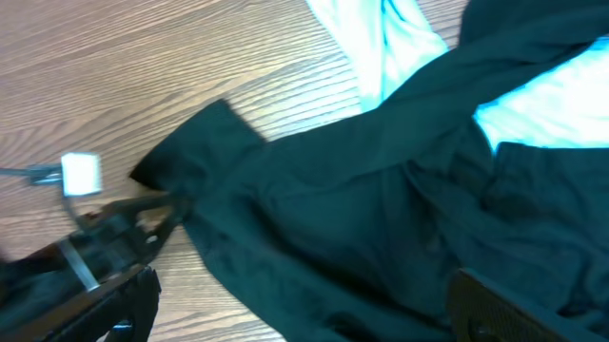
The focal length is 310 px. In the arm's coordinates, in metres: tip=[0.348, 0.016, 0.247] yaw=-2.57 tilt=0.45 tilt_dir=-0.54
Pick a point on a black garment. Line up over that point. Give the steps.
Black garment: at (347, 209)
Where the gripper would land: (349, 195)
Offset right in the image ≈ -0.002 m
Offset up in the image ≈ -0.016 m
Image right, in the arm's axes = (cos(yaw), sin(yaw)) = (cos(-2.57), sin(-2.57)) = (-0.841, -0.541)
Image up, in the arm's axes = (-sin(yaw), cos(yaw)) = (0.541, -0.841)
Move = offset right · image right + offset up · image up = -0.002 · (-0.841, -0.541) + (-0.016) · (0.541, -0.841) = (-0.007, 0.015) m
New position = tip + move = (0.348, 0.016) + (-0.007, 0.015) = (0.341, 0.031) m
Distance to move = √((-0.007)² + 0.015²) = 0.017 m
Lined up already (within 0.02 m)? 0.017 < 0.02, so yes
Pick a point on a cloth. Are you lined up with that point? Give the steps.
Cloth: at (379, 28)
Where the gripper would land: (349, 195)
Offset right in the image ≈ 0.030 m
Offset up in the image ≈ 0.183 m
Image right, in the arm's axes = (cos(yaw), sin(yaw)) = (cos(-2.57), sin(-2.57)) = (-0.841, -0.541)
Image up, in the arm's axes = (-sin(yaw), cos(yaw)) = (0.541, -0.841)
Move = offset right · image right + offset up · image up = 0.030 · (-0.841, -0.541) + 0.183 · (0.541, -0.841) = (0.074, -0.170) m
New position = tip + move = (0.348, 0.016) + (0.074, -0.170) = (0.422, -0.154) m
Distance to move = √(0.074² + (-0.170)²) = 0.185 m
Lined up (within 0.02 m)? 0.185 ≥ 0.02, so no
